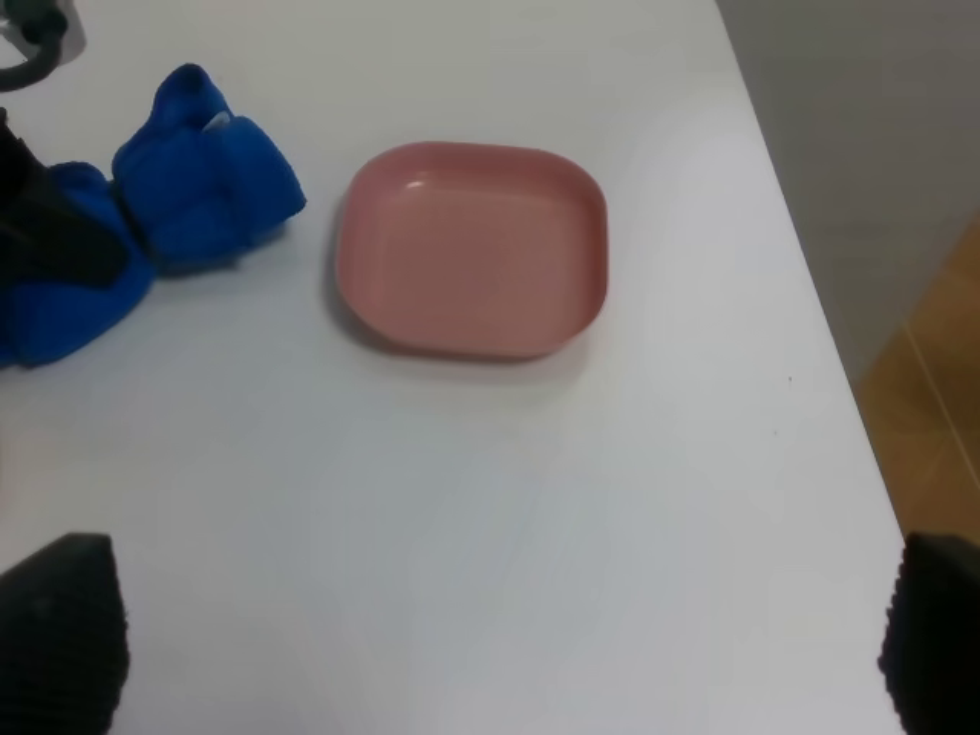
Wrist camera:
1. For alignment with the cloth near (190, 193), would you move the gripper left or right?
Left.
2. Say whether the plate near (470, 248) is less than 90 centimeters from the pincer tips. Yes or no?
Yes.
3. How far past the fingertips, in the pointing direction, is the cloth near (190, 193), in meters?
0.352 meters.
